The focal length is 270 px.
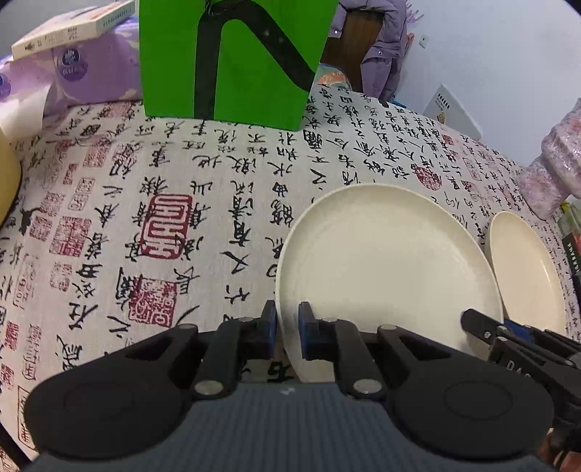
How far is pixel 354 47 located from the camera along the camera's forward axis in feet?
2.347

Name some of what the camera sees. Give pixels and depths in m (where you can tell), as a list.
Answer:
- desk (181, 203): 0.203 m
- purple pack (86, 73): 0.198 m
- box (69, 31)

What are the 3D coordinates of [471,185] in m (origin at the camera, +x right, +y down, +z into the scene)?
(0.263, -0.081, 0.322)

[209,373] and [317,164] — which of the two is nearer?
[209,373]

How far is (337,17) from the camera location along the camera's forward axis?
639mm

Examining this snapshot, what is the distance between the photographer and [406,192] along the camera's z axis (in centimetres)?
21.5

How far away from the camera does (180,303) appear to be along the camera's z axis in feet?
0.545

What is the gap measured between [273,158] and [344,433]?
233mm

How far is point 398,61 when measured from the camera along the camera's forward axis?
75.7cm

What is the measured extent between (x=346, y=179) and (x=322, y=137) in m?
0.066

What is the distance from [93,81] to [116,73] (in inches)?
1.35

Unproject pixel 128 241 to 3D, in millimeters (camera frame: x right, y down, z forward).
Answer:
(-119, 0, 177)

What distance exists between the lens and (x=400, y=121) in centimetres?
35.6

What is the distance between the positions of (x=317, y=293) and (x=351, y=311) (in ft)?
0.089

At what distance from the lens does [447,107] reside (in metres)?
1.046

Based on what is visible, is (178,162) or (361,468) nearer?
(361,468)

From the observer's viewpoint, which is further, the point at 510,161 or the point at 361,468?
the point at 510,161

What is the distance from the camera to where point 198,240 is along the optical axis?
0.627ft
